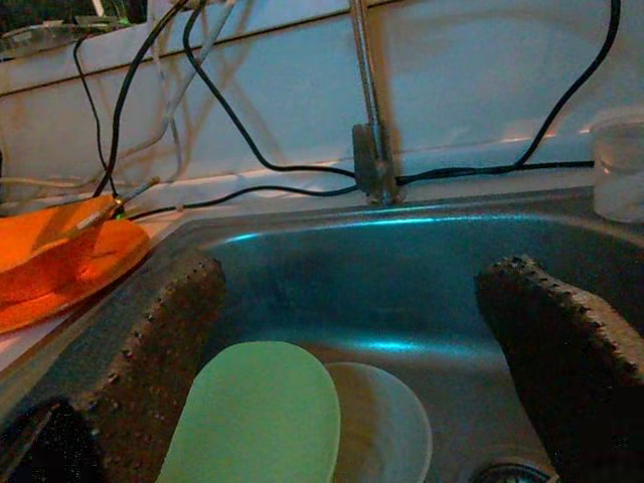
The spot at pixel [230, 445] is how far from the camera?
1: 61.0 cm
2: 33.3 cm
2
How far back from the lens is the spot at pixel [56, 254]?
1: 79.1 cm
2: 38.1 cm
2
What's the distance from my viewpoint to the spot at pixel [291, 118]?
1: 27.2 cm
2: 8.8 cm
3: 48.0 cm
4: 15.4 cm
3
What's the camera depth reading for the spot at pixel [167, 169]?
1: 57.0 cm
2: 6.6 cm
3: 27.8 cm
4: 13.6 cm
1
Please compute the straight-line distance between the spot at pixel [56, 254] and the spot at pixel [230, 445].
1: 23.9 cm
2: 37.1 cm
1
Where along the depth axis is the spot at pixel [438, 76], counting from the camera?
1: 41.6 cm
2: 22.0 cm
3: 11.7 cm
1
Compute the depth of the spot at pixel [558, 131] in camera coordinates.
1: 41.3 cm
2: 80.7 cm
1
